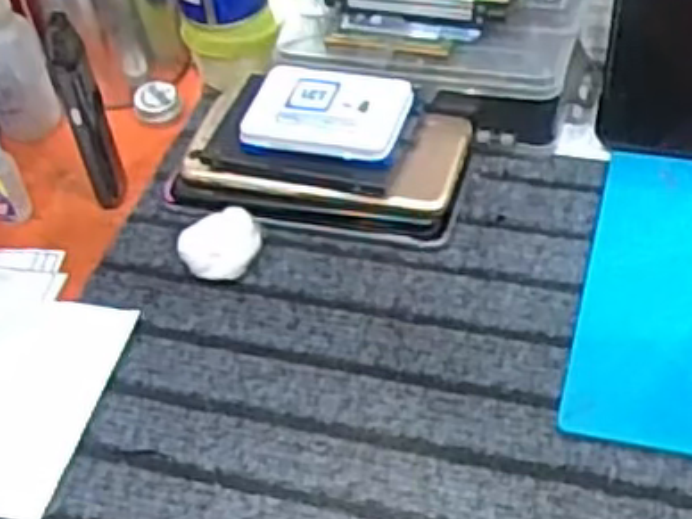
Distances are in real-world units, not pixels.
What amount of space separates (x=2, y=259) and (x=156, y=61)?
16.0 cm

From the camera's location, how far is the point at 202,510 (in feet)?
1.557

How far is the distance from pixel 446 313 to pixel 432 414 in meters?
0.060

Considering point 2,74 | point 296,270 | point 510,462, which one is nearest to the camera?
point 510,462

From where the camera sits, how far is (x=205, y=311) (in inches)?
21.59

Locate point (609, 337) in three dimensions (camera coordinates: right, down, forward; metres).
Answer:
(0.121, 0.036, 0.510)

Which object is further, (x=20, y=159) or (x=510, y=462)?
(x=20, y=159)

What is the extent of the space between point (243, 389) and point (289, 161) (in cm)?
12.2

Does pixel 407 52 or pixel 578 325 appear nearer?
pixel 578 325

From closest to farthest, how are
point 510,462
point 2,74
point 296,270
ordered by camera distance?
point 510,462 → point 296,270 → point 2,74

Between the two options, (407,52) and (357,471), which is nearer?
(357,471)

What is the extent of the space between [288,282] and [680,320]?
0.623ft

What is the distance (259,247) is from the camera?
0.562m

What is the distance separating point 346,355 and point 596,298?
4.79 inches

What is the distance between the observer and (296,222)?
57.8cm

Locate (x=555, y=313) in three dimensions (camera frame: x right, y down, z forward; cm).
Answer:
(10.0, 2.6, 52.8)

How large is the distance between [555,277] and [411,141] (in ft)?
0.340

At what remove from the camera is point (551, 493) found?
46.2 cm

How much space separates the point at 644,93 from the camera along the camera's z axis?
22.88 inches

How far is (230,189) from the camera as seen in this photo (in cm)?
57.9

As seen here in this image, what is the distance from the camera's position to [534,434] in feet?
1.582

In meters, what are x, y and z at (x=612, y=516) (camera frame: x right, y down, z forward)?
(0.109, 0.105, 0.451)

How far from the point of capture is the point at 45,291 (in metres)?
0.571
